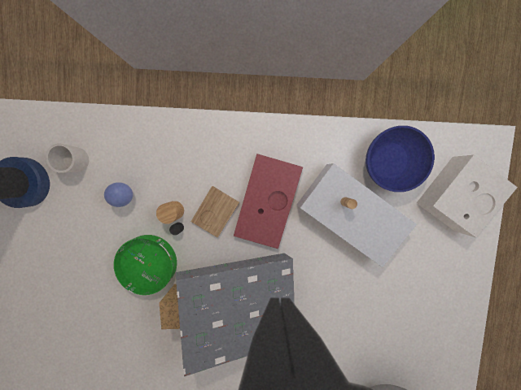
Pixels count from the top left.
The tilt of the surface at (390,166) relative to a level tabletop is 0 deg.
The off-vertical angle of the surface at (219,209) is 90 deg.
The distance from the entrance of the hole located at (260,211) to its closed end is 1.3 centimetres.
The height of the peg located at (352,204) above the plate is 3.1 centimetres.
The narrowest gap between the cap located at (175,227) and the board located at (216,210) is 1.8 centimetres.
